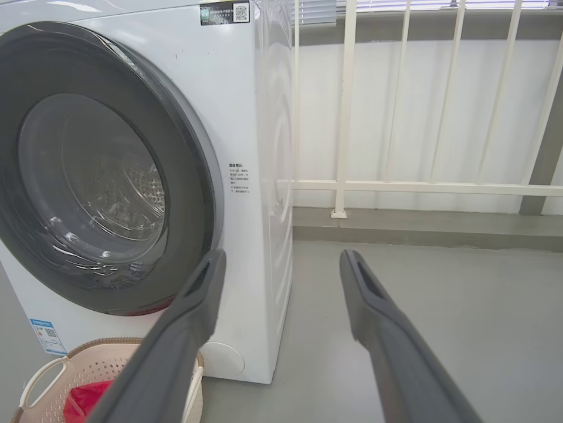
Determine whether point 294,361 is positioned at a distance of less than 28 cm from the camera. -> no
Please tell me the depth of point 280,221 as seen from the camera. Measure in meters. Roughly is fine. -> 0.64 m
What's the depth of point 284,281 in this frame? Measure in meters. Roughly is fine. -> 0.78 m
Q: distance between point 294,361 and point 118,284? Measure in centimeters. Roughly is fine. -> 45 cm
